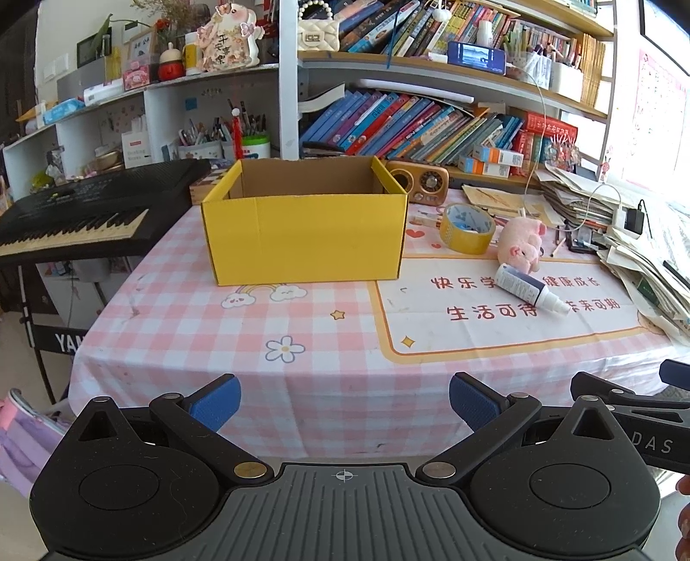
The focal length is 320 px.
Q: If you stretched a string from the surface at (539, 151) straight to the surface at (434, 69), how long would it be? Roughly is fine.
A: approximately 47 cm
Q: Range to the surface at (324, 356)? Roughly is fine.
A: approximately 32 cm
Q: Can you see whether the surface at (539, 151) or the surface at (434, 69) is farther from the camera?
A: the surface at (539, 151)
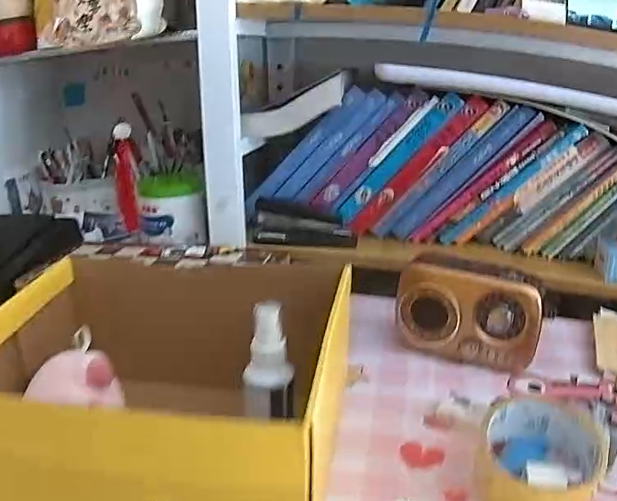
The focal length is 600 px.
Q: If you stretched a string from the surface at (43, 435) straight to the surface at (526, 439), how long would it be? Roughly is fine.
A: approximately 33 cm
Q: Range to the surface at (304, 278)? Roughly is fine.
A: approximately 47 cm
Q: Can you see whether the surface at (43, 435) or the surface at (122, 194) is farther from the camera?
A: the surface at (122, 194)
